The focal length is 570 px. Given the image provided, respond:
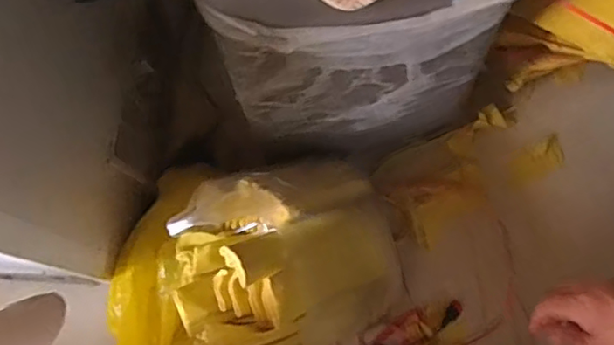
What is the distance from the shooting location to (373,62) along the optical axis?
91.1cm

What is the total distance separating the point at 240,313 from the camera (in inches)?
38.71

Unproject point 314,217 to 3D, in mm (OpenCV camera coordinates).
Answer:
(16, 76, 1030)

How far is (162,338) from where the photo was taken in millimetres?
1160

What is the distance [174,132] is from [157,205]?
0.618ft

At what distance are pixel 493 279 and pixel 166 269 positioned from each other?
724mm

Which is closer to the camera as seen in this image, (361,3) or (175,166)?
(361,3)

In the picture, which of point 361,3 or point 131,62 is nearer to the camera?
point 361,3

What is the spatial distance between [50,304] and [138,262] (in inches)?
19.47

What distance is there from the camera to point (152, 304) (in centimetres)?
115.7

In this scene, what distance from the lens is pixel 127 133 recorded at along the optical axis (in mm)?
1230

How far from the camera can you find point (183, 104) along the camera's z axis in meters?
1.422

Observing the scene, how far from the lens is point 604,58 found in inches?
39.07

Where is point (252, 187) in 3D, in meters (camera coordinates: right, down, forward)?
(-0.095, 0.023, 1.054)

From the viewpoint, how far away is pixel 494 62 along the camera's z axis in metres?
1.416

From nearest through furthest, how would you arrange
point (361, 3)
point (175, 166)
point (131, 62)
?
point (361, 3)
point (131, 62)
point (175, 166)

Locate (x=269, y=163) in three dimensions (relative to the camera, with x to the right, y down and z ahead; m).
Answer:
(-0.086, -0.025, 1.382)

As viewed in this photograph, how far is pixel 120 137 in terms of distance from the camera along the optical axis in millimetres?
1195

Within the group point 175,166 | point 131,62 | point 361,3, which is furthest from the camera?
point 175,166

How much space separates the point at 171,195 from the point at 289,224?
447mm

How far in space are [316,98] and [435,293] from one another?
0.604 m

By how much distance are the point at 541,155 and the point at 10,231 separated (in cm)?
117.1
